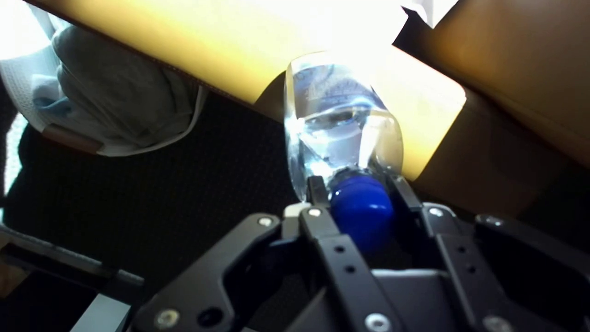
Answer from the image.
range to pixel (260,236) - 112 millimeters
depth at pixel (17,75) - 691 millimeters
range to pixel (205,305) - 83 millimeters
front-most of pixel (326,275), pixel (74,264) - pixel (326,275)
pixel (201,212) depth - 1108 millimeters
